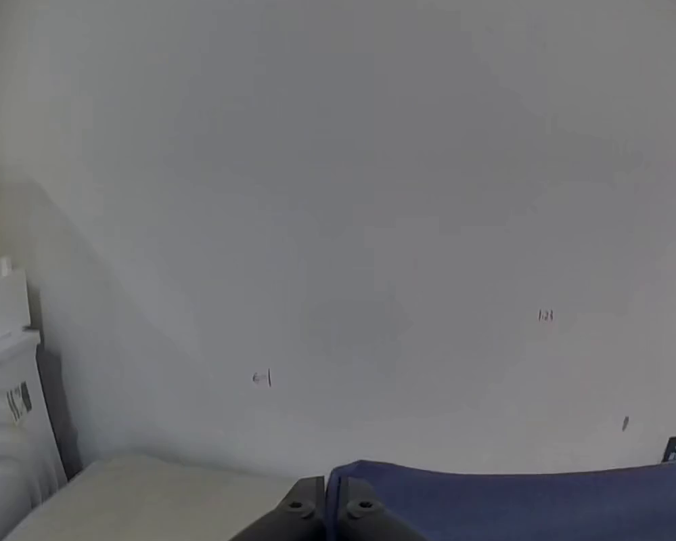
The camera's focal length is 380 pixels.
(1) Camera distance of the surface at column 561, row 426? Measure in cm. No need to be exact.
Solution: 82 cm
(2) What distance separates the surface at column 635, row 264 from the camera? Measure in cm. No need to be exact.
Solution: 76 cm
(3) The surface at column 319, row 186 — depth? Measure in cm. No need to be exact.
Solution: 80 cm
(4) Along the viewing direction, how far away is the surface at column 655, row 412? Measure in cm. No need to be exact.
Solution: 80 cm
